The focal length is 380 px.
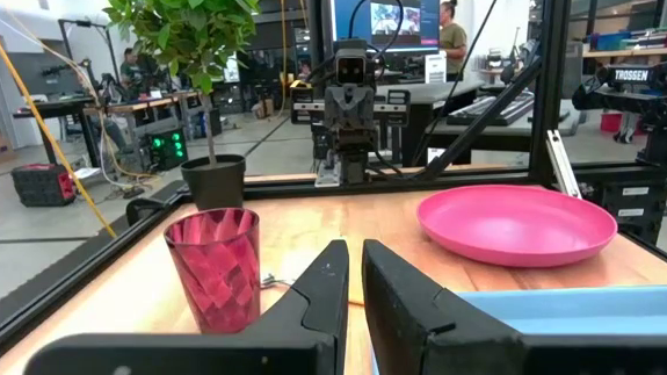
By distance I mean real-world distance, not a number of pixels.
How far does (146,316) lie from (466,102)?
115.7cm

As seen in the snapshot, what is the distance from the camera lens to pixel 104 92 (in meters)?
4.232

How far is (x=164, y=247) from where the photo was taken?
0.581 metres

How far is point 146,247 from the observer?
585 mm

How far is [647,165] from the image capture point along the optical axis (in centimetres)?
74.9

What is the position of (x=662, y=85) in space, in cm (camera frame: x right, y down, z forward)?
(55.5, -17.2, 65.0)

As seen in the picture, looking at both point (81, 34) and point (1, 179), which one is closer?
point (81, 34)

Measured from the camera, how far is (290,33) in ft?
19.793

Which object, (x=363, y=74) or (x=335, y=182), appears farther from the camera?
(x=335, y=182)

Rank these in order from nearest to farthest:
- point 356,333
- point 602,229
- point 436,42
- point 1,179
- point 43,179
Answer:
point 356,333, point 602,229, point 436,42, point 43,179, point 1,179

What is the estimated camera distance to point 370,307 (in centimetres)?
9.4

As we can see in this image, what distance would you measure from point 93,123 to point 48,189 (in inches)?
39.06

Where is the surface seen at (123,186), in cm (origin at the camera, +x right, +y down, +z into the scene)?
(-230.5, -1.3, 402.8)

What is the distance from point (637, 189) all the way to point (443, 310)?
2.877 ft

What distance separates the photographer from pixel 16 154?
539.0cm

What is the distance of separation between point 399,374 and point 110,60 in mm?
5668

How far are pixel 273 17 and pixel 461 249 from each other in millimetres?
6246

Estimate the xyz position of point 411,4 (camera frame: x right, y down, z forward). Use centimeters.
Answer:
(26.7, -63.2, 131.5)

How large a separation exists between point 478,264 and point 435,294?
1.445ft

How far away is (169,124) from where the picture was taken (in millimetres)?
4923

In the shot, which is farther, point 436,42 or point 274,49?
point 274,49

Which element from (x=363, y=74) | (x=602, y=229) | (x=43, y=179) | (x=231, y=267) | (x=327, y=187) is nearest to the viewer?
(x=231, y=267)

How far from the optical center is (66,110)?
3680 millimetres
